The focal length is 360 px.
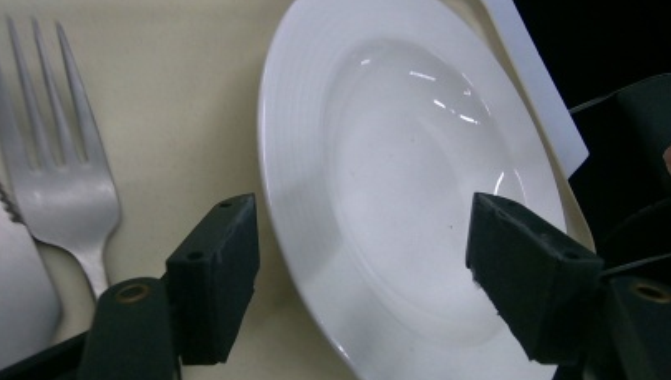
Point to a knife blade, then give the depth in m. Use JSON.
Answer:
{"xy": [12, 284], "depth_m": 0.093}

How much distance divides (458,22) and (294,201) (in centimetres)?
16.9

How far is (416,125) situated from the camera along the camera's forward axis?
0.206 metres

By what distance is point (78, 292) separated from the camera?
102 millimetres

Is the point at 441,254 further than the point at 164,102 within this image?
Yes

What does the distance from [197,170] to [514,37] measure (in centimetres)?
37.7

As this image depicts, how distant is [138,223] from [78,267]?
2.0 cm

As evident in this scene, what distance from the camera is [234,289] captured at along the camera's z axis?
0.078 metres

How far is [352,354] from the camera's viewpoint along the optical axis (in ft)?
0.357

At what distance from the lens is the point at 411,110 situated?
20.6cm

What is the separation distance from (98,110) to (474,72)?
19.9 cm

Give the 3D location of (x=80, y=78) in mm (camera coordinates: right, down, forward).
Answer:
(-83, -36, 116)

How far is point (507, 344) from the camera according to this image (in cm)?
16.7

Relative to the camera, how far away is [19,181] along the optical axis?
100mm

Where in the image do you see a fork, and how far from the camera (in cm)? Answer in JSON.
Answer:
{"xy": [53, 171], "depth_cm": 10.6}

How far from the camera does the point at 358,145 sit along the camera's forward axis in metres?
0.178

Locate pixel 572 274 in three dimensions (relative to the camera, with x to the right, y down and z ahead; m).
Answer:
(0.044, 0.016, 0.066)

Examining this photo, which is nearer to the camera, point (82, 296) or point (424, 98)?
point (82, 296)
